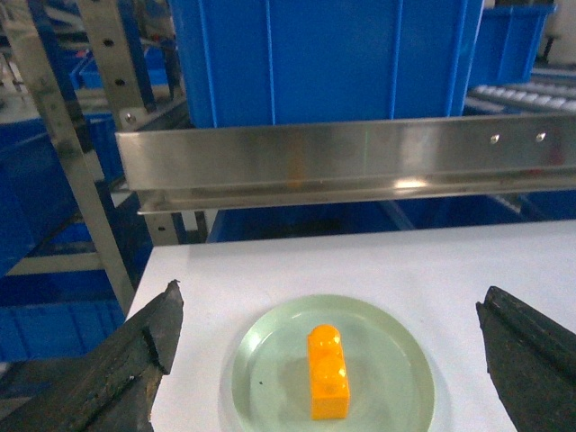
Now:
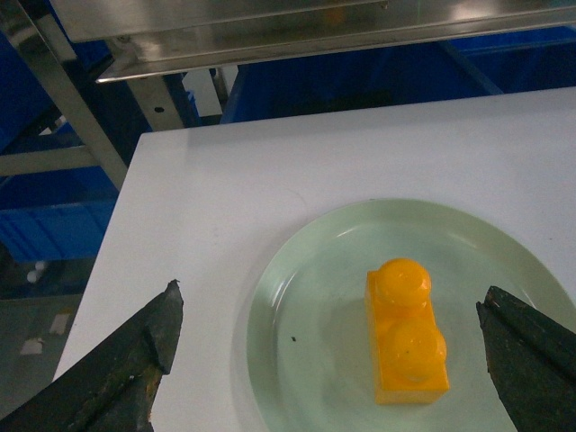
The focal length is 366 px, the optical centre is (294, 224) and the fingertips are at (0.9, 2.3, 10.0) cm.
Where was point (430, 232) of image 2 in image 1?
[348, 316]
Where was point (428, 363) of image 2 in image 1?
[337, 379]
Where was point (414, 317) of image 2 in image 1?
[331, 354]
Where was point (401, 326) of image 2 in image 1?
[323, 359]
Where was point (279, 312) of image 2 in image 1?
[252, 367]
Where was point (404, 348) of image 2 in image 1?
[324, 371]
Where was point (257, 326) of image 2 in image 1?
[238, 373]
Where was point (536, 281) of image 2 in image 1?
[409, 346]
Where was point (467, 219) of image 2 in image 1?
[369, 307]
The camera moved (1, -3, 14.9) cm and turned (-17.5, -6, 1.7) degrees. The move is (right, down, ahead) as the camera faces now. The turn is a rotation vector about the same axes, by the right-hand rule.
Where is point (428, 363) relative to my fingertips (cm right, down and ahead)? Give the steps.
Same point in image 1: (337, 379)
Lens distortion: small
With the camera's turn undone = (337, 379) rotated by (17.5, 6, -1.7) degrees = (375, 259)
Shift in y = 259 − 363 = -104 px
Pixels from centre = 259 − 224 = 35 px
Depth = (focal length × move down − pixels from centre × move ahead) / shift = (366 × (-3) − 35 × 14.9) / (-104) = (-1098 − 521.5) / (-104) = -1619.5 / (-104) = 15.6 cm
Right of the camera = (x − centre x) × depth / focal length = (428 − 294) × 15.6 / 366 = 5.7 cm
Down from the camera = (y − centre y) × depth / focal length = (363 − 224) × 15.6 / 366 = 5.9 cm
From the fingertips = (right, down, depth) − fingertips = (5.7, 5.9, 15.6) − (0.9, 2.3, 10.0) = (4.8, 3.6, 5.6) cm
Would the fingertips close on that exact spot? no
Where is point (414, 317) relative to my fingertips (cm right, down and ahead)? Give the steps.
Same point in image 1: (331, 354)
Lens distortion: small
With the camera's turn undone = (331, 354) rotated by (17.5, 6, -1.7) degrees = (369, 236)
Shift in y = 236 − 317 = -81 px
Pixels from centre = 236 − 224 = 12 px
Depth = (focal length × move down − pixels from centre × move ahead) / shift = (366 × (-3) − 12 × 14.9) / (-81) = (-1098 − 178.8) / (-81) = -1276.8 / (-81) = 15.8 cm
Right of the camera = (x − centre x) × depth / focal length = (414 − 294) × 15.8 / 366 = 5.2 cm
Down from the camera = (y − centre y) × depth / focal length = (317 − 224) × 15.8 / 366 = 4.0 cm
From the fingertips = (right, down, depth) − fingertips = (5.2, 4.0, 15.8) − (0.9, 2.3, 10.0) = (4.3, 1.7, 5.8) cm
Would the fingertips close on that exact spot? no
